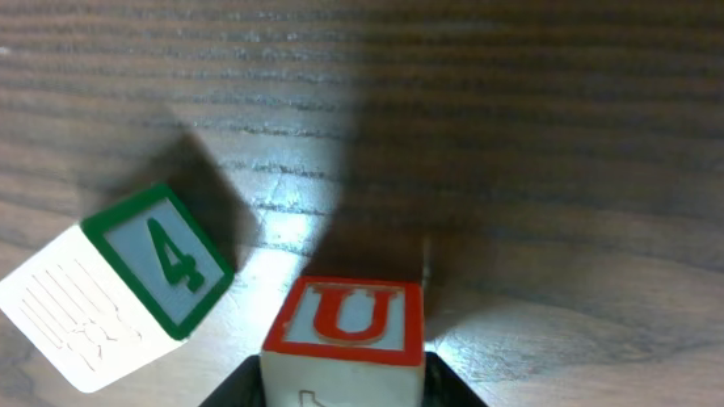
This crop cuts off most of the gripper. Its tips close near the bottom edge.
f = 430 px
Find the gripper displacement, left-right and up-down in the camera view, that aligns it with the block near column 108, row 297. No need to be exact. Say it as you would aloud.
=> Four centimetres to the left and three centimetres up
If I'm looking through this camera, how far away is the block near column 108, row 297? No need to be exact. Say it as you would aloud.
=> Eight centimetres
